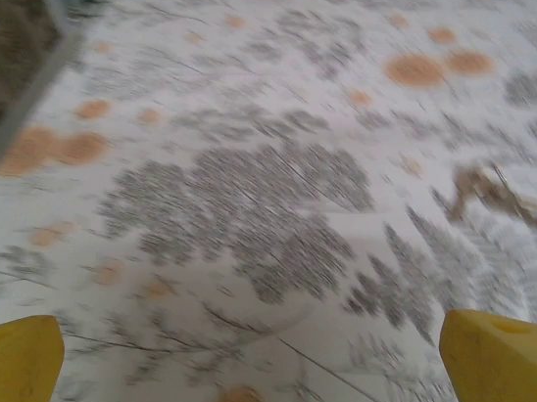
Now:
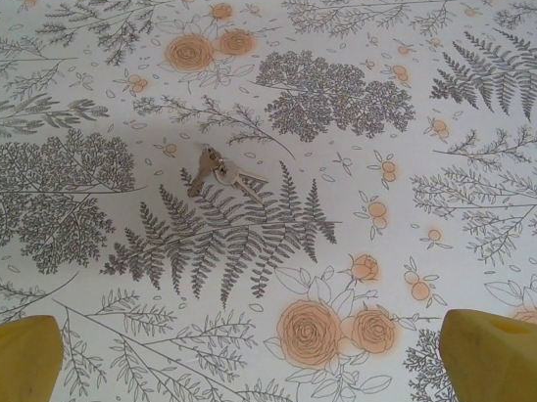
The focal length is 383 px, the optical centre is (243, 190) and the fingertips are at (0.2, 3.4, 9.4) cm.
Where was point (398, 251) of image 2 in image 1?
out of view
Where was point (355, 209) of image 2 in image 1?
out of view
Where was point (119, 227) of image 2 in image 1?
[362, 255]
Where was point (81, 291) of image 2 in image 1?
[319, 334]
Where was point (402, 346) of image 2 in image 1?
out of view
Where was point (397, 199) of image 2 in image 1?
out of view
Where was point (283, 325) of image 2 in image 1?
out of view
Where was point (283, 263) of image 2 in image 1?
out of view
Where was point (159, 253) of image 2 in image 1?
[424, 296]
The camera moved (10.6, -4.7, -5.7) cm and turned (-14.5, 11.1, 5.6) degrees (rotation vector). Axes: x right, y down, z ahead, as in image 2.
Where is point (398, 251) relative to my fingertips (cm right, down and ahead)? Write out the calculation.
Match in image 1: out of view, so can't triangulate
Depth by eye ≈ 26.2 cm
Right of the camera = (x − centre x) × depth ÷ focal length = (398 − 243) × 26.2 ÷ 383 = 10.6 cm
Down from the camera = (y − centre y) × depth ÷ focal length = (251 − 190) × 26.2 ÷ 383 = 4.2 cm
Offset = (right, down, depth) − fingertips = (10.6, 4.2, 26.2) − (0.2, 3.4, 9.4) = (10.4, 0.8, 16.8) cm
Between the fingers? no
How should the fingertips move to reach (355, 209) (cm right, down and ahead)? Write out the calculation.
Match in image 1: out of view, so can't triangulate
Depth by eye ≈ 27.3 cm
Right of the camera = (x − centre x) × depth ÷ focal length = (355 − 243) × 27.3 ÷ 383 = 8.0 cm
Down from the camera = (y − centre y) × depth ÷ focal length = (209 − 190) × 27.3 ÷ 383 = 1.4 cm
Offset = (right, down, depth) − fingertips = (8.0, 1.4, 27.3) − (0.2, 3.4, 9.4) = (7.8, -2.0, 17.9) cm
Between the fingers? no
